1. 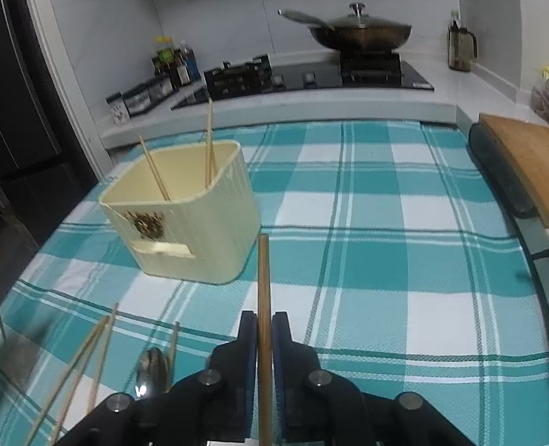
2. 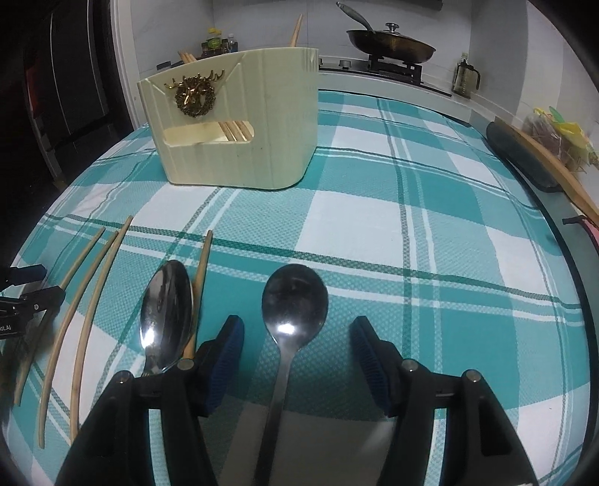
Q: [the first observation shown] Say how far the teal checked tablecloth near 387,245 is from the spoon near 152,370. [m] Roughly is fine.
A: It comes to 0.30 m.
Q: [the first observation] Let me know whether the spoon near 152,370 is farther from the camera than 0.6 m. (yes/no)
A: No
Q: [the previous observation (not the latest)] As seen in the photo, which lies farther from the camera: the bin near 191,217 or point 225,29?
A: Probably point 225,29.
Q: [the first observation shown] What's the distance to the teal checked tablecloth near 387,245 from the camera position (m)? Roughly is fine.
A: Approximately 0.34 m.
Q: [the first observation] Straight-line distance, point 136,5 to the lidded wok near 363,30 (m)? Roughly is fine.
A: Best guess: 0.92 m.
